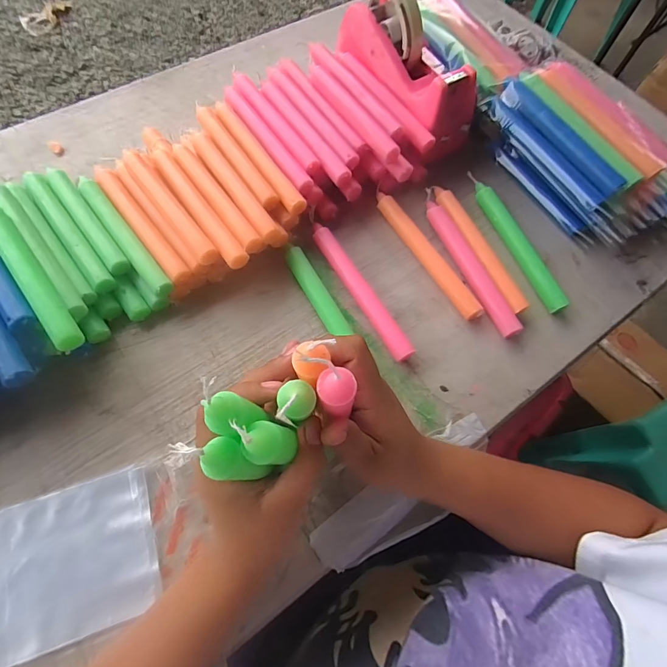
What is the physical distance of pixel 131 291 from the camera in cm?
35.6

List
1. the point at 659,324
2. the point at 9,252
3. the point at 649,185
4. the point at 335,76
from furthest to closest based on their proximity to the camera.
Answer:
the point at 659,324, the point at 335,76, the point at 649,185, the point at 9,252

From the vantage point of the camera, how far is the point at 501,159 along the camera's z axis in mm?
447

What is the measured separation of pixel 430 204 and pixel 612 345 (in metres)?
0.78

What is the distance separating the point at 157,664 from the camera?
0.24 meters

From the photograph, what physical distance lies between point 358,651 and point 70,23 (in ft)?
7.29

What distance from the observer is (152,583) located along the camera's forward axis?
275 mm

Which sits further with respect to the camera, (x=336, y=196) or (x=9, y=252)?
(x=336, y=196)

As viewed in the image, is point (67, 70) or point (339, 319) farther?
point (67, 70)

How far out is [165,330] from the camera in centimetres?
36.3

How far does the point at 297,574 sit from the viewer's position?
289 millimetres

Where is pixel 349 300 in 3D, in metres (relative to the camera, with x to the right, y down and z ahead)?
(0.015, -0.032, 0.378)

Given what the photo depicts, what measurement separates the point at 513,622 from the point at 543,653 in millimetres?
24

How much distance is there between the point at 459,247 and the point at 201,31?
5.913ft

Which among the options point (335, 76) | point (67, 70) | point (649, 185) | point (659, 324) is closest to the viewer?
point (649, 185)

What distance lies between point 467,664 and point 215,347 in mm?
293

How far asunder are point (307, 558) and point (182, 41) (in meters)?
1.96

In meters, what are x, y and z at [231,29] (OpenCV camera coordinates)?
(-0.426, -1.271, 1.609)

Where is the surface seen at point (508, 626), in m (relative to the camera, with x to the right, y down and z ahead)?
(0.110, 0.184, 0.241)

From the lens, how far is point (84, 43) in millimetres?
1512

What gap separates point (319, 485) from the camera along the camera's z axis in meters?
0.31

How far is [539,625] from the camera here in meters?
0.23
